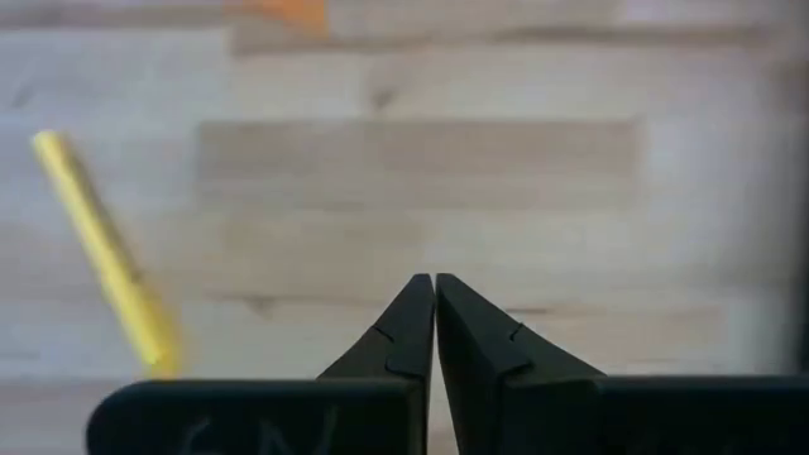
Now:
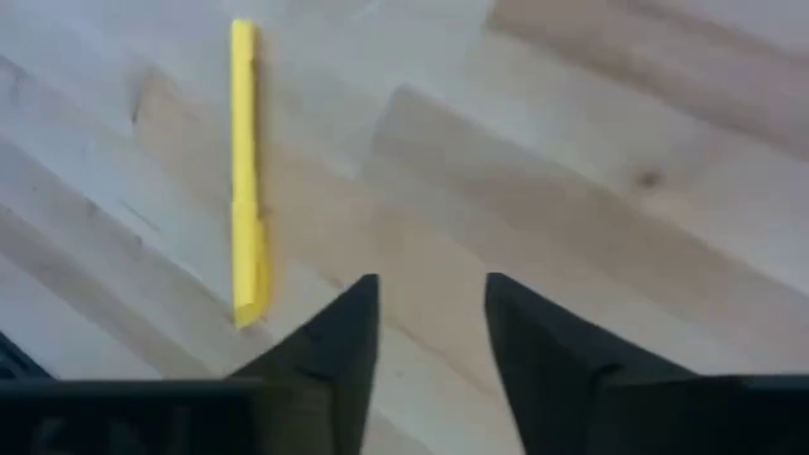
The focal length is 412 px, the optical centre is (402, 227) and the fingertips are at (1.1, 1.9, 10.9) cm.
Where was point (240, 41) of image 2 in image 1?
[49, 147]
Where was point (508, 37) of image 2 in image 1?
[252, 55]
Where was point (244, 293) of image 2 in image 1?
[150, 353]
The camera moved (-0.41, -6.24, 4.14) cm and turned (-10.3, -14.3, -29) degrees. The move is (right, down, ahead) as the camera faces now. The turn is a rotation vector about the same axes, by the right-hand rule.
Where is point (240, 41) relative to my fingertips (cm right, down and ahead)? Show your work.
In image 1: (49, 147)
Lens distortion: small
Without the rotation = (49, 147) rotated by (10.3, 14.3, 29) degrees = (265, -43)
Shift in y = -43 - 41 = -84 px
Pixels from centre = -43 - 227 = -270 px
Depth = (focal length * move down - pixels from centre * move ahead) / shift = (412 * (-6.24) - (-270) * 4.14) / (-84) = (-2570.88 - (-1117.8)) / (-84) = -1453.08 / (-84) = 17.3 cm
Right of the camera = (x - centre x) * depth / focal length = (240 - 402) * 17.3 / 412 = -6.8 cm
Down from the camera = (y - centre y) * depth / focal length = (41 - 227) * 17.3 / 412 = -7.8 cm
From the fingertips = (right, down, depth) - fingertips = (-6.8, -7.8, 17.3) - (1.1, 1.9, 10.9) = (-7.9, -9.7, 6.4) cm
Between the fingers? no
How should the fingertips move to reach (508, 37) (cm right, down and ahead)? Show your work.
In image 1: (252, 55)
Lens distortion: small
Without the rotation = (252, 55) rotated by (10.3, 14.3, 29) degrees = (474, -61)
Shift in y = -61 - 37 = -98 px
Pixels from centre = -61 - 227 = -288 px
Depth = (focal length * move down - pixels from centre * move ahead) / shift = (412 * (-6.24) - (-288) * 4.14) / (-98) = (-2570.88 - (-1192.32)) / (-98) = -1378.56 / (-98) = 14.1 cm
Right of the camera = (x - centre x) * depth / focal length = (508 - 402) * 14.1 / 412 = 3.6 cm
Down from the camera = (y - centre y) * depth / focal length = (37 - 227) * 14.1 / 412 = -6.5 cm
From the fingertips = (right, down, depth) - fingertips = (3.6, -6.5, 14.1) - (1.1, 1.9, 10.9) = (2.5, -8.4, 3.2) cm
Between the fingers? no
